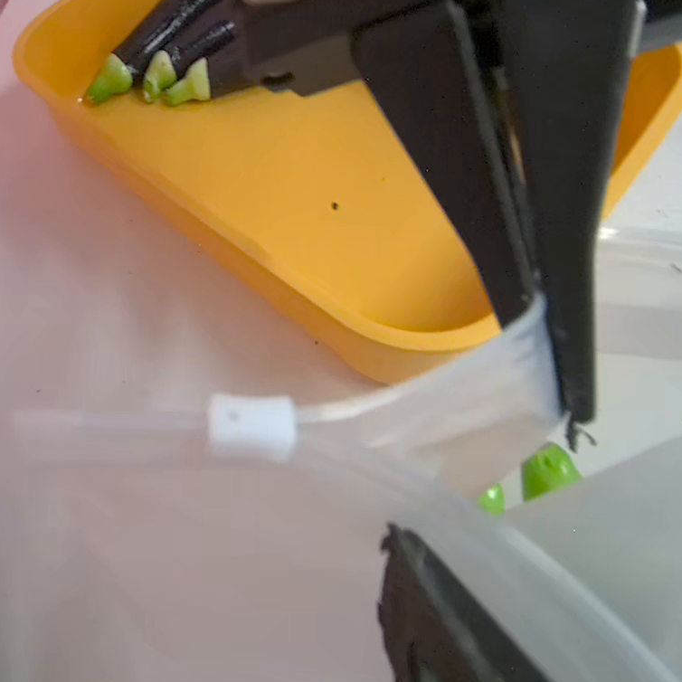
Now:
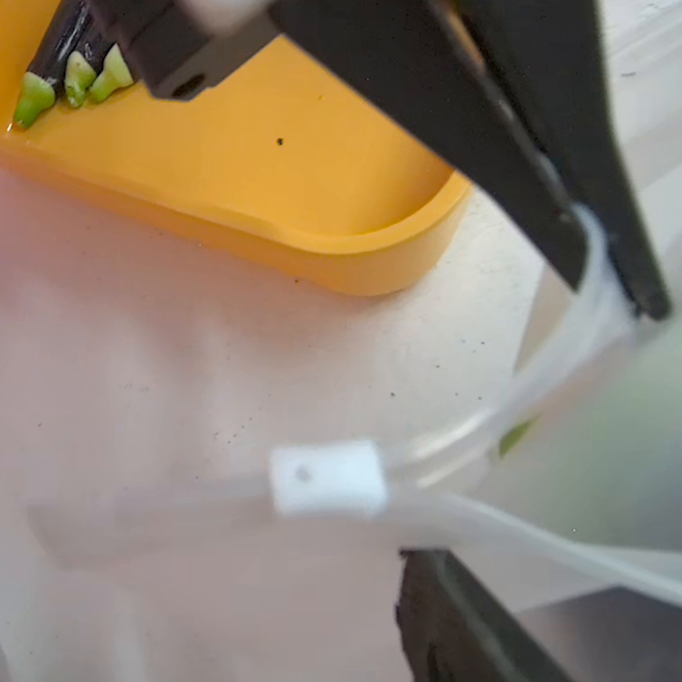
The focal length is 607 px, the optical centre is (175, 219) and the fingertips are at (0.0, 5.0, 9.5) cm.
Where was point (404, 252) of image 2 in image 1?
[427, 359]
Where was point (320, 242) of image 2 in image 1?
[344, 312]
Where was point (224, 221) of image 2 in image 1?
[256, 256]
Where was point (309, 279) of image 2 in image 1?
[328, 344]
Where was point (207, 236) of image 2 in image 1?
[244, 271]
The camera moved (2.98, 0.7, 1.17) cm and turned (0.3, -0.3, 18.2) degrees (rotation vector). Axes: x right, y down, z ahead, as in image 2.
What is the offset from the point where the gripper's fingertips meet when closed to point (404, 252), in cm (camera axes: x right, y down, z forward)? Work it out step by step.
Match in image 1: (427, 359)
Lens distortion: small
With the camera's turn undone = (427, 359) rotated by (-0.3, 0.3, -18.2) degrees = (463, 276)
Shift in x = 463 - 404 = 59 px
Pixels from centre = 463 - 175 = 288 px
Depth = (focal length × move right - pixels from centre × move ahead) / shift = (607 × 2.98 - 288 × 1.17) / 59 = (1808.86 - 336.96) / 59 = 1471.9 / 59 = 24.9 cm
Right of the camera = (x - centre x) × depth / focal length = (404 - 175) × 24.9 / 607 = 9.4 cm
Down from the camera = (y - centre y) × depth / focal length = (252 - 219) × 24.9 / 607 = 1.4 cm
Offset = (right, down, depth) - fingertips = (9.4, 1.4, 24.9) - (0.0, 5.0, 9.5) = (9.4, -3.6, 15.4) cm
Between the fingers? no
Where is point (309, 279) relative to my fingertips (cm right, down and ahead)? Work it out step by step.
Match in image 1: (328, 344)
Lens distortion: small
With the camera's turn undone = (328, 344) rotated by (-0.3, 0.3, -18.2) degrees = (363, 293)
Shift in x = 363 - 309 = 54 px
Pixels from centre = 363 - 175 = 188 px
Depth = (focal length × move right - pixels from centre × move ahead) / shift = (607 × 2.98 - 188 × 1.17) / 54 = (1808.86 - 219.96) / 54 = 1588.9 / 54 = 29.4 cm
Right of the camera ≈ 6.5 cm
Down from the camera ≈ 2.7 cm
Offset = (right, down, depth) - fingertips = (6.5, 2.7, 29.4) - (0.0, 5.0, 9.5) = (6.5, -2.3, 19.9) cm
Between the fingers? no
